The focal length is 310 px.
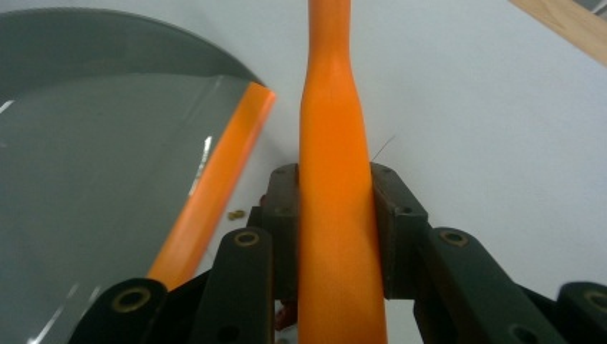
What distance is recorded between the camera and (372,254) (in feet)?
0.265

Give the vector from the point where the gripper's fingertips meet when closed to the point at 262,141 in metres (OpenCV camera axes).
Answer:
(-0.031, -0.024, 0.063)

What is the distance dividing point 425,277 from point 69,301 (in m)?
0.145

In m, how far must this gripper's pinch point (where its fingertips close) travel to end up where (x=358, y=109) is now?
0.032

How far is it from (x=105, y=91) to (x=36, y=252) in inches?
3.72

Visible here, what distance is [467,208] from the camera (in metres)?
0.167

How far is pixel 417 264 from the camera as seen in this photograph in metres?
0.076

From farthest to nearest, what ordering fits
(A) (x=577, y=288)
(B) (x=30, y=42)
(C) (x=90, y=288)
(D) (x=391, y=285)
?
(B) (x=30, y=42), (C) (x=90, y=288), (D) (x=391, y=285), (A) (x=577, y=288)

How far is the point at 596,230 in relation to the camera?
0.168 metres

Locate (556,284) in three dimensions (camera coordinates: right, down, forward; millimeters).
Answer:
(125, 56, 152)

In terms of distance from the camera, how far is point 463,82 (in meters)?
0.210

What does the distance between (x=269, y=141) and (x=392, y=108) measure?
0.080 m

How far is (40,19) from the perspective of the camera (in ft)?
0.512

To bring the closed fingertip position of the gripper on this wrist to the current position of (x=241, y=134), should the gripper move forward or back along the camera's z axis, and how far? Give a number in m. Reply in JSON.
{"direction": "forward", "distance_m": 0.054}

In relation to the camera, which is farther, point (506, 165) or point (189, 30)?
point (189, 30)

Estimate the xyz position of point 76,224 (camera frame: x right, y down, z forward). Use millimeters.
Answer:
(-107, 25, 147)

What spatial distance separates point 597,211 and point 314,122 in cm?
17.8

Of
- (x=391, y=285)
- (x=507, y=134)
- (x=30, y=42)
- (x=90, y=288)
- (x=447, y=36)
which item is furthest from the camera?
(x=447, y=36)

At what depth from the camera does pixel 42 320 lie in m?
0.128

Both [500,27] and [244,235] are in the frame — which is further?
[500,27]

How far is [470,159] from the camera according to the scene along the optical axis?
181 mm

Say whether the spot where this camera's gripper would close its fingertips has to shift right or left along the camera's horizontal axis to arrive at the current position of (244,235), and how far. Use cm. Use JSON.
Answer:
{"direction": "left", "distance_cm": 2.3}

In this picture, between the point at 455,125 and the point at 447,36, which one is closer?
the point at 455,125

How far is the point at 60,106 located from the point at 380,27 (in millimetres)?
212

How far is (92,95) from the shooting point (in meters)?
0.180

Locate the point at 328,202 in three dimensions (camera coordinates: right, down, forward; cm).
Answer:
(0.7, 0.9, 8.8)

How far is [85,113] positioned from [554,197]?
26.9cm
